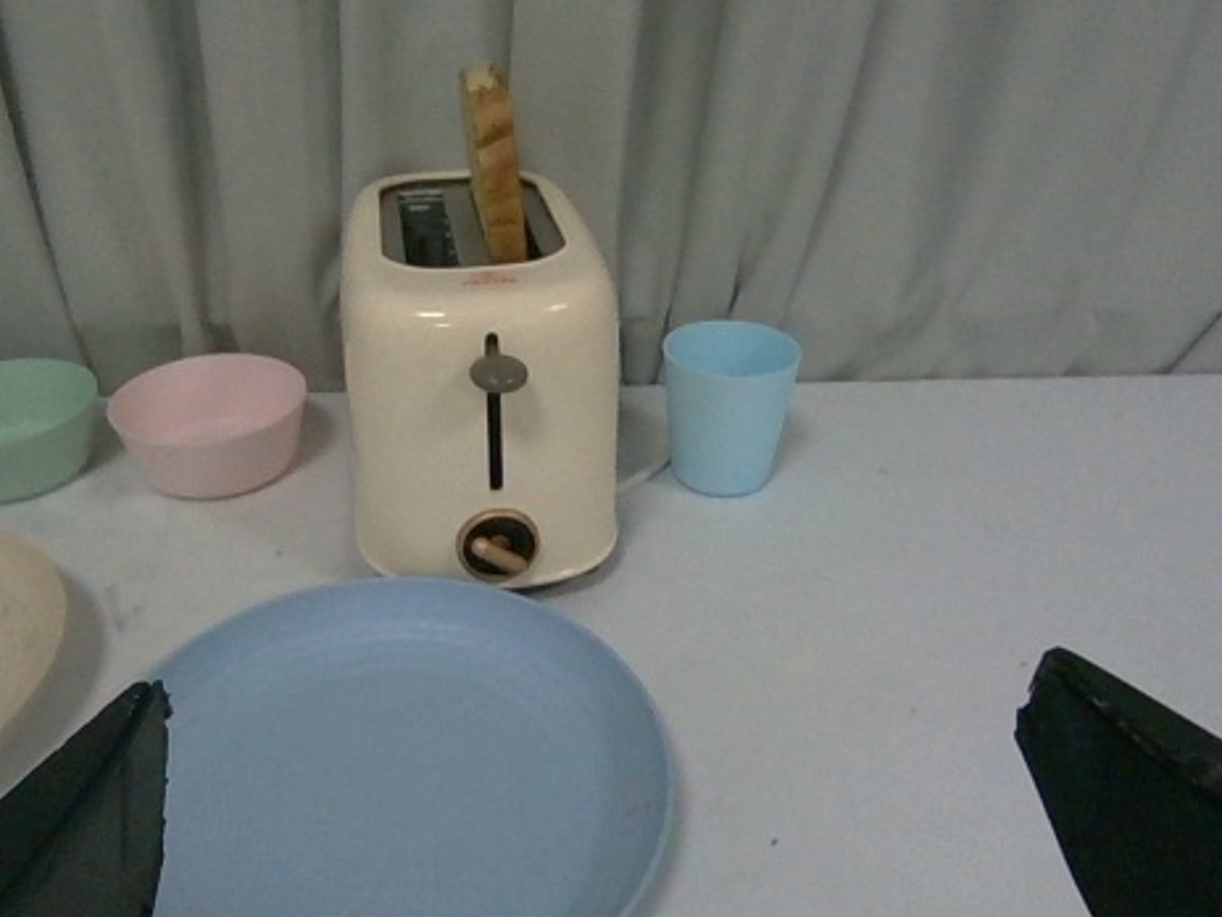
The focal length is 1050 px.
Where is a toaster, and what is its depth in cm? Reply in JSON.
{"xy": [480, 367], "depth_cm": 44.5}
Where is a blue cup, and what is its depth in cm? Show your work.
Pixel: (725, 438)
Endpoints: (732, 320), (732, 494)
Size in the image = 494 − 320 = 174 px
Real size ≈ 10.3 cm
Distance from the camera = focal length × real size / size in the image = 1050 × 10.3 / 174 = 62.2 cm
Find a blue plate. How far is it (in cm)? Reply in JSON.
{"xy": [422, 802], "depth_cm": 41.2}
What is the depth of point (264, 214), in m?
0.641
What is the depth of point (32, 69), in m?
0.609
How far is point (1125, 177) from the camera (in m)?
0.635
